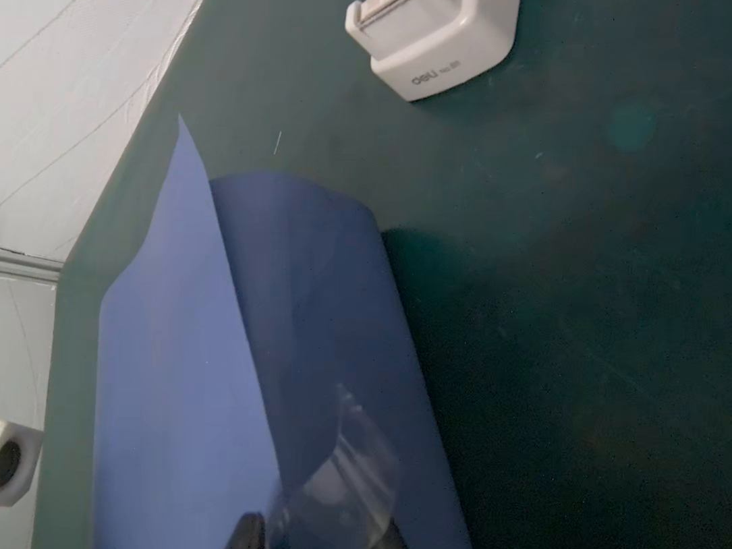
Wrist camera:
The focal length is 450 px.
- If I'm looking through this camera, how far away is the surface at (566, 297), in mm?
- 144 mm
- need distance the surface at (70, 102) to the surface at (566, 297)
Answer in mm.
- 575 mm
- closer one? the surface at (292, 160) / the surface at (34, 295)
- The surface at (292, 160)
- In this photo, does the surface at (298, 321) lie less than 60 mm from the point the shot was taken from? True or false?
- False
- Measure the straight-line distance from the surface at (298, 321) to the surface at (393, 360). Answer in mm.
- 39 mm
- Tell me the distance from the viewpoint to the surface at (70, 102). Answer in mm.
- 495 mm
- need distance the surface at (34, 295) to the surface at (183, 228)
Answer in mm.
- 730 mm
